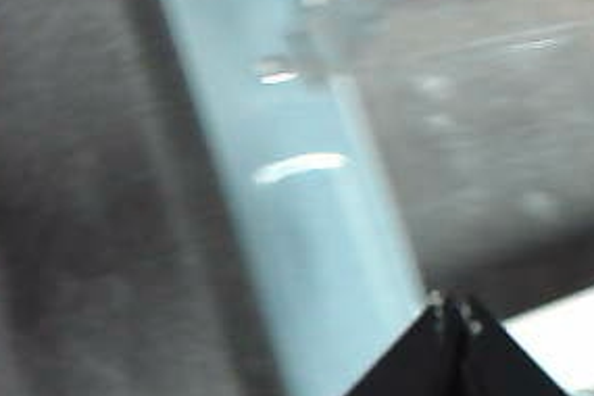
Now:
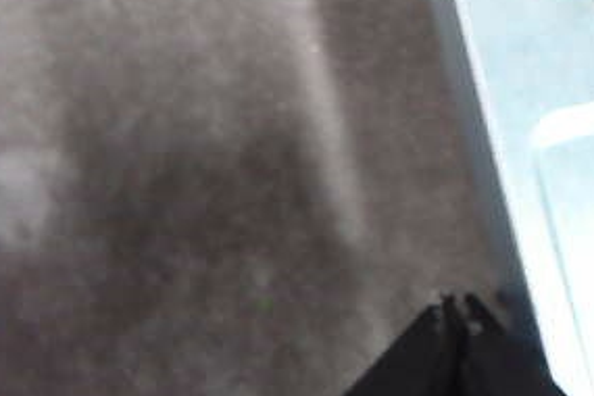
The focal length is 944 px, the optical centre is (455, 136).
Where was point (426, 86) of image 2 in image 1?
hidden
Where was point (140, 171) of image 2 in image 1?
[34, 226]
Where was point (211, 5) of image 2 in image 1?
[81, 115]
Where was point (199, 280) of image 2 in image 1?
[77, 294]
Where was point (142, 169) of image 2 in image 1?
[35, 224]
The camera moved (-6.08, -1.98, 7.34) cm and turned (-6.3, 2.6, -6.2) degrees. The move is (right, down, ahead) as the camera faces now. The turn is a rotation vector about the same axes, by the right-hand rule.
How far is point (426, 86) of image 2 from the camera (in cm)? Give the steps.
In image 1: hidden, so can't triangulate
Depth by eye ≈ 17.3 cm
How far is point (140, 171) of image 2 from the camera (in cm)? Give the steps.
In image 1: (34, 226)
Lens distortion: small
Corrected for the turn = (34, 226) rotated by (6.3, -2.6, 6.2) degrees = (-19, 74)
Parallax in x = -19 − 140 = -159 px
Pixels from centre = -19 − 455 = -474 px
Depth = (focal length × move right − pixels from centre × move ahead) ÷ parallax = (944 × (-6.08) − (-474) × 7.34) ÷ (-159) = (-5739.52 − (-3479.16)) ÷ (-159) = -2260.36 ÷ (-159) = 14.2 cm
